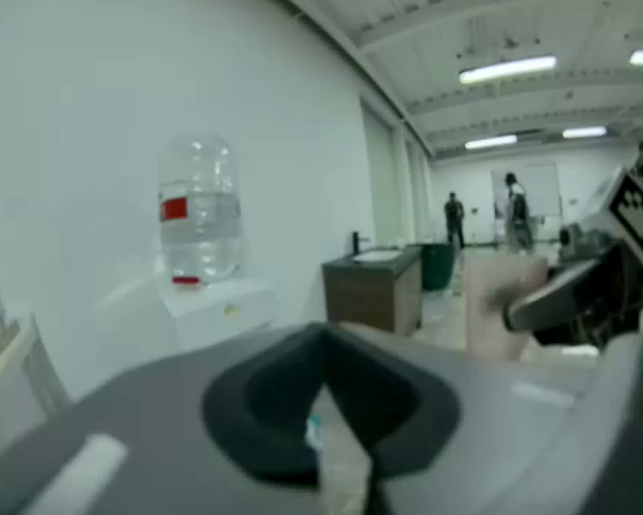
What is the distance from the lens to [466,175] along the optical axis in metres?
5.04

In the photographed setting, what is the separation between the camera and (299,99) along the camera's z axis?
1.21m

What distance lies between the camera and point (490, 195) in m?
4.78

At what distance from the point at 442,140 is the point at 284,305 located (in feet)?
17.62

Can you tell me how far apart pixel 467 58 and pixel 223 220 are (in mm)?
3422

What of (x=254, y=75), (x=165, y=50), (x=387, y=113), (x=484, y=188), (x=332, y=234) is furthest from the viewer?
(x=484, y=188)

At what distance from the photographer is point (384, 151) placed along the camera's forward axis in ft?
9.69

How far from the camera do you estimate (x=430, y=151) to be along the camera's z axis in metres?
4.80

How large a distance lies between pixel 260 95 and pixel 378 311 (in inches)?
56.11

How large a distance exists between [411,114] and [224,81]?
3.50 meters

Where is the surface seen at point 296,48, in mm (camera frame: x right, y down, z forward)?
(-195, -1571, 1141)

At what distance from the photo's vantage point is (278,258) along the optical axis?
1.13 meters

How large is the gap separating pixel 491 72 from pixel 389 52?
125.5cm

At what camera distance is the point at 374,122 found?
2678 millimetres

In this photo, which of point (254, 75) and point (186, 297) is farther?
point (254, 75)

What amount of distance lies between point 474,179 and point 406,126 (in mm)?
3077

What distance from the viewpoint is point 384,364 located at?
74 mm

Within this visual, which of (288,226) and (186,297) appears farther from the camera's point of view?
(288,226)

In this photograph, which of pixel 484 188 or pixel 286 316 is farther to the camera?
pixel 484 188

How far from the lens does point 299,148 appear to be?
1.23 meters

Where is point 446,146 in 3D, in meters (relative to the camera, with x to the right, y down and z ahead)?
(3.432, -2.912, 4.753)

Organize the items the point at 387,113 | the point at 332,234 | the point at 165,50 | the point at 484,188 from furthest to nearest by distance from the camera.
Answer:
the point at 484,188, the point at 387,113, the point at 332,234, the point at 165,50

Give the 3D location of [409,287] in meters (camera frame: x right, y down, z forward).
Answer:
(0.610, 0.218, 1.439)
